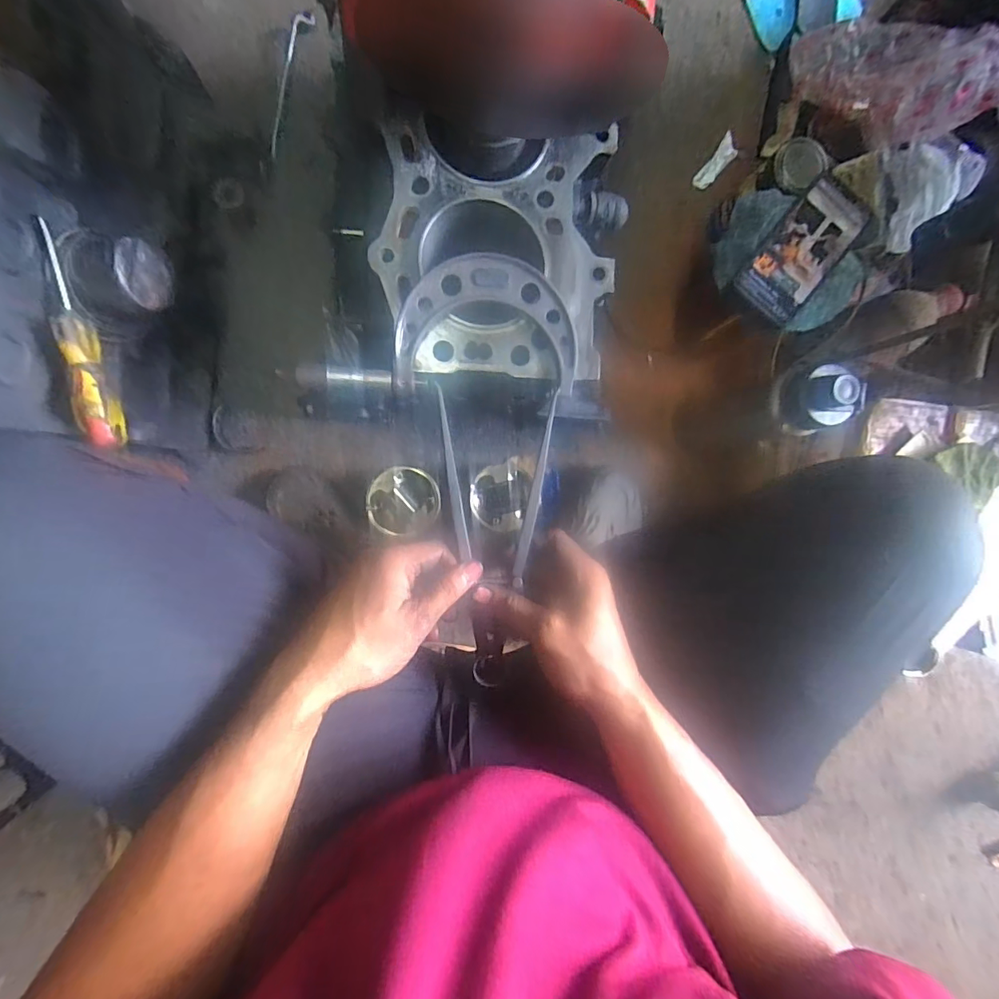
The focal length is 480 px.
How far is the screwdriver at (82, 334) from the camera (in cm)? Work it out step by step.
Edge pixels: (46, 222), (102, 449)
Physical size across the line of sight ≈ 21.0 cm
Size in the image = √((102 - 46)² + (449 - 222)²) = 234 px
Depth = focal length · physical size / size in the image = 480 · 21.0 / 234 = 43.1 cm
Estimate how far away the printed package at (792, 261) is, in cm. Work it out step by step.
Edge pixels: (848, 194), (752, 312)
Physical size across the line of sight ≈ 16.4 cm
Size in the image = √((848 - 752)² + (312 - 194)²) = 152 px
Depth = focal length · physical size / size in the image = 480 · 16.4 / 152 = 51.8 cm
